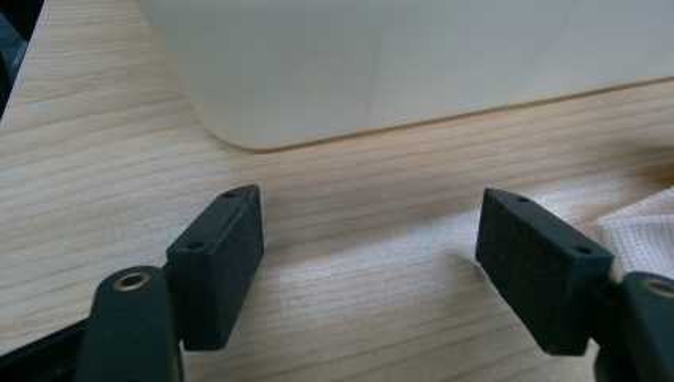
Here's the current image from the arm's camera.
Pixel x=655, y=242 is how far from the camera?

Approx. 0.11 m

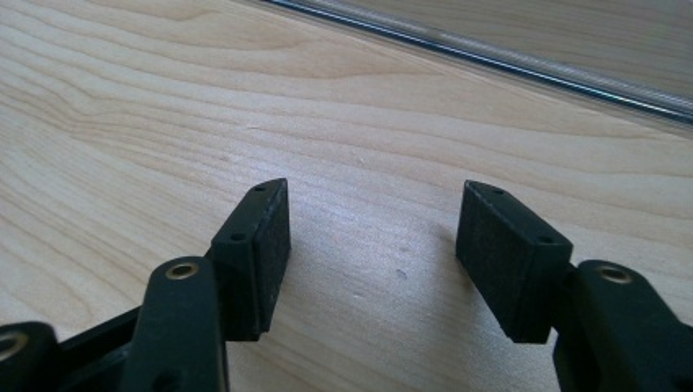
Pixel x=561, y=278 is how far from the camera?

Approx. 0.07 m

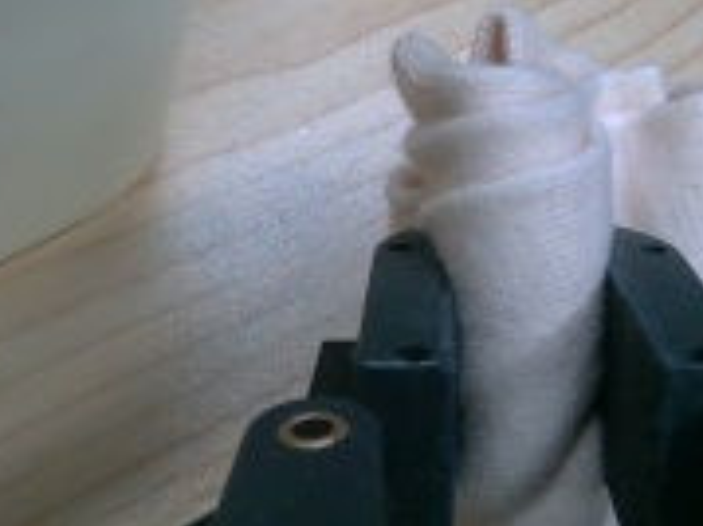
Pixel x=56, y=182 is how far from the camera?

Approx. 0.12 m

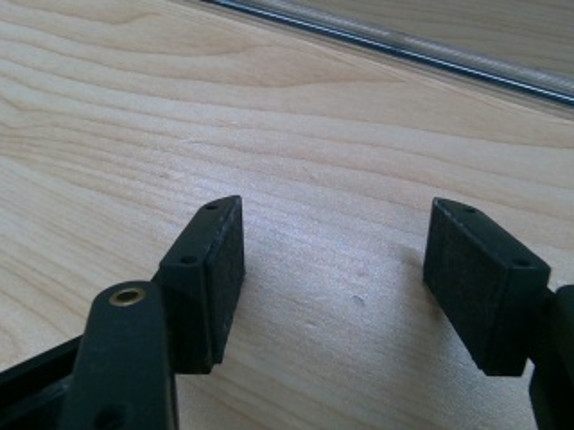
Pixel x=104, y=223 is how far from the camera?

Approx. 0.12 m

